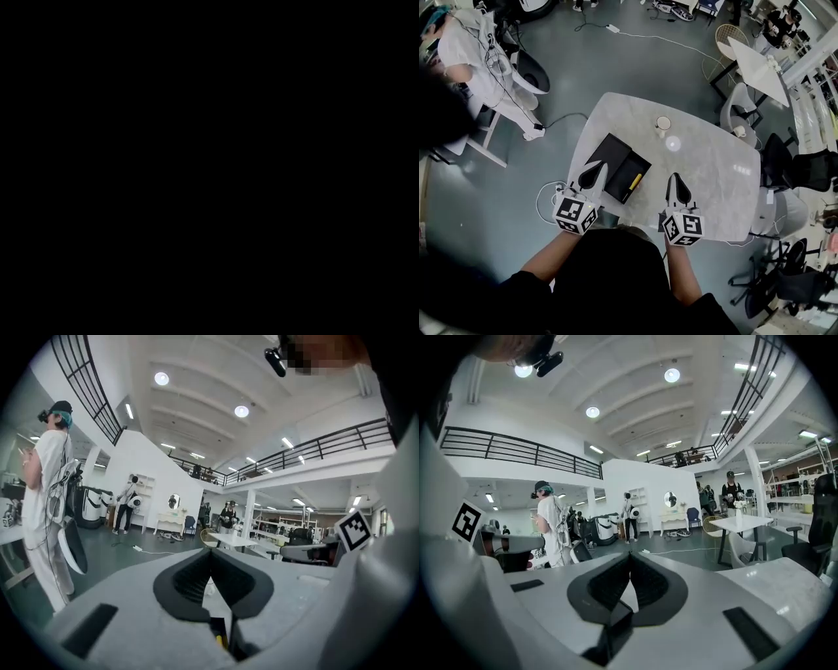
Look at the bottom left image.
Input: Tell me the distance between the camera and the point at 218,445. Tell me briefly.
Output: The point at 218,445 is at a depth of 6.56 meters.
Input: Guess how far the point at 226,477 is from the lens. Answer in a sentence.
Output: The photo places the point at 226,477 at a depth of 6.43 meters.
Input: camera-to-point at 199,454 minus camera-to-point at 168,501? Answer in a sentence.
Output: The point at 199,454 is more remote from the camera than the point at 168,501 by 4.34 meters.
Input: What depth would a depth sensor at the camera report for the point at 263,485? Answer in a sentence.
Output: The camera is separated from the point at 263,485 by 3.44 meters.
